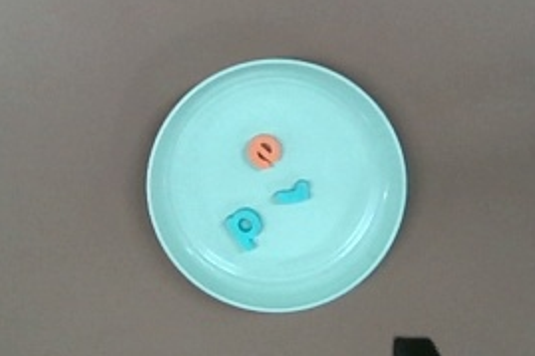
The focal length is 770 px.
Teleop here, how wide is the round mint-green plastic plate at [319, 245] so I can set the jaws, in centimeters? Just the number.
19.8
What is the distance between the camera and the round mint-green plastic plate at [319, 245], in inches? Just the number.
24.1
